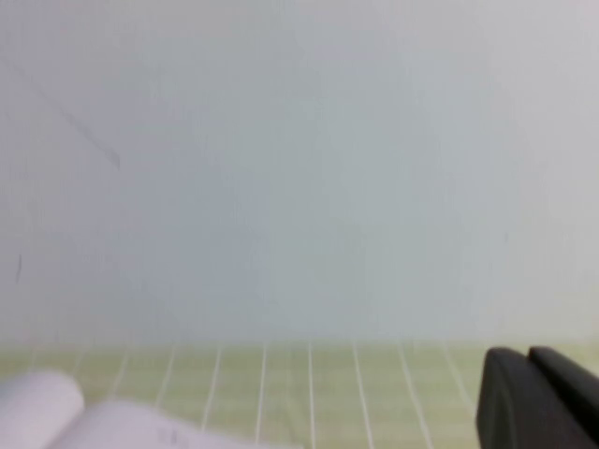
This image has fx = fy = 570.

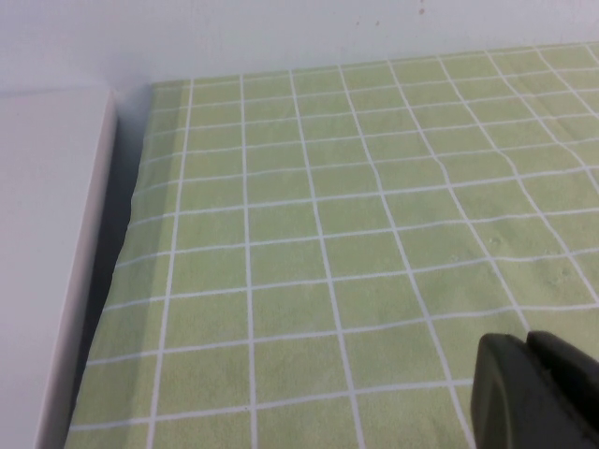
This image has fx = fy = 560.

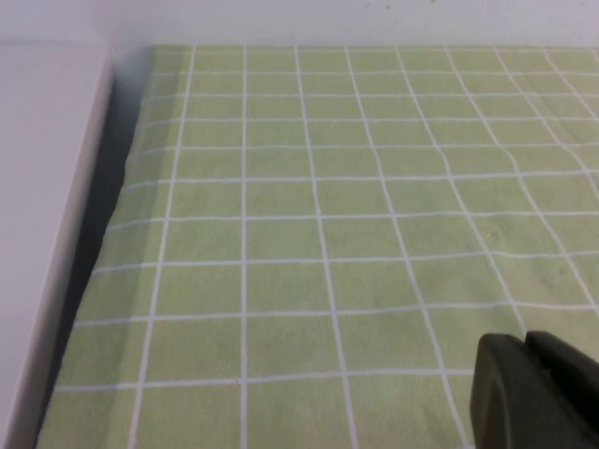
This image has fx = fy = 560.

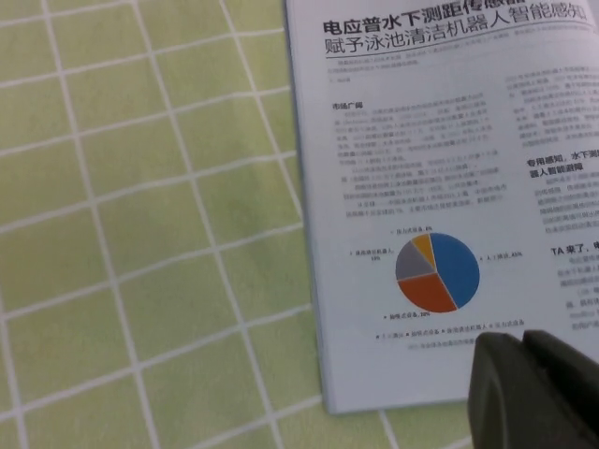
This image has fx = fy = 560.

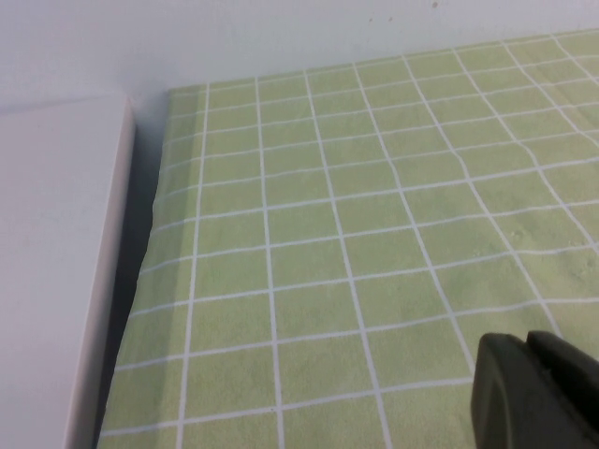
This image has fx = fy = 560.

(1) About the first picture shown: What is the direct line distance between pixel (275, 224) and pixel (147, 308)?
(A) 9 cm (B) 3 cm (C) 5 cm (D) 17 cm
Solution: (D) 17 cm
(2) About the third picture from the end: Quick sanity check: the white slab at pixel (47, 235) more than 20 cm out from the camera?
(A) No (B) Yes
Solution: (B) Yes
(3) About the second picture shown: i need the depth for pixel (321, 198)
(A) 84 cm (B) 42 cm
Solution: (B) 42 cm
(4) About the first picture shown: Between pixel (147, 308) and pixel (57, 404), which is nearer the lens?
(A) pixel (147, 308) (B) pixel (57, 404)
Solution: (B) pixel (57, 404)
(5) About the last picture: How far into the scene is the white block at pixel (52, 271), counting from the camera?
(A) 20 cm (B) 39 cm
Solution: (B) 39 cm
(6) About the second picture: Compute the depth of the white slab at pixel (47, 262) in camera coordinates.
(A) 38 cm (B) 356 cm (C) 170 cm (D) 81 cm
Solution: (A) 38 cm
